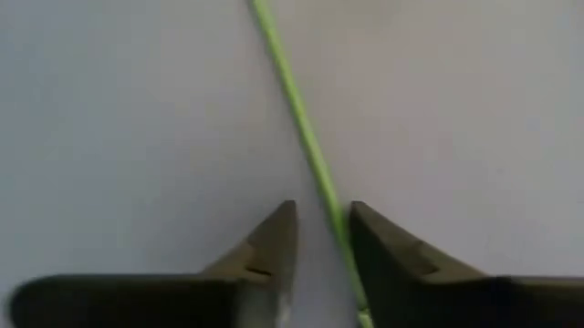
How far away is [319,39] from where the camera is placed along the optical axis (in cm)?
10.1

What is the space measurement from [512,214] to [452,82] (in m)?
0.052

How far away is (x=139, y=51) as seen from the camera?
9.6cm

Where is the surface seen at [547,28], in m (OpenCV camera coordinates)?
(0.094, -0.052, 0.109)

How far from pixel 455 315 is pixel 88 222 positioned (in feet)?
0.334

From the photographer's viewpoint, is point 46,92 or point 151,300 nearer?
point 151,300

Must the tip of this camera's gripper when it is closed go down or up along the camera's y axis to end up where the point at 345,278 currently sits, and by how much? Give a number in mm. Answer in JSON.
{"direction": "down", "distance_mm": 19}

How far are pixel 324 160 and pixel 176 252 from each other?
0.185 feet

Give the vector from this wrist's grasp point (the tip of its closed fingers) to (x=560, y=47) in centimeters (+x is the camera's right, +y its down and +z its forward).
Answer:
(8.9, -6.3, 0.0)

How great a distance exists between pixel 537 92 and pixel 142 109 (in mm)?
140

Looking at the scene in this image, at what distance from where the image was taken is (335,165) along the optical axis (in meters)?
0.100

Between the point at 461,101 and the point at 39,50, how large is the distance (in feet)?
0.467

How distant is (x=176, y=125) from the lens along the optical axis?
9.6cm

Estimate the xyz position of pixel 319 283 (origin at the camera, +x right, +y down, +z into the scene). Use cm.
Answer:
(0.8, 3.9, 9.7)

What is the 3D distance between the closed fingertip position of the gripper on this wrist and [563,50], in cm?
10.9

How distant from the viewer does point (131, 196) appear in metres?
0.094

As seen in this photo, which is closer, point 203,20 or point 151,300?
point 151,300

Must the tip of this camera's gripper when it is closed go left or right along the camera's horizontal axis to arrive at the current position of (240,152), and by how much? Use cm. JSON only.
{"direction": "left", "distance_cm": 2.9}

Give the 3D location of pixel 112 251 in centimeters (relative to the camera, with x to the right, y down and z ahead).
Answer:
(-5.8, 2.7, 9.2)

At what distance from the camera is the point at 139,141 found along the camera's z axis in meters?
0.095

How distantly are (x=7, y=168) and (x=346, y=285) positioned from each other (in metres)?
0.114

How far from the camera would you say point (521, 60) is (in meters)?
0.108

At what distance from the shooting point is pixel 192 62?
9.7cm

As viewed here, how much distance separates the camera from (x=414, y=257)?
6.5cm
